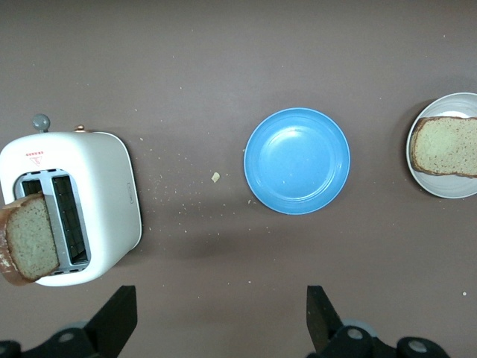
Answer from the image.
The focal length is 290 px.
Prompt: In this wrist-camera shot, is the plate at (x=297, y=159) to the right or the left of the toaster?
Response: right

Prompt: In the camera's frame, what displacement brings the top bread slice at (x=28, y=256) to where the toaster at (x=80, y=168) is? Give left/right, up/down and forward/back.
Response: 4.6 centimeters right, 11.3 centimeters up, 3.5 centimeters forward

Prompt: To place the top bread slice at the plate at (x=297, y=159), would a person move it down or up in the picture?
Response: up

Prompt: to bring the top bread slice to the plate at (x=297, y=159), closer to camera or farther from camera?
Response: farther

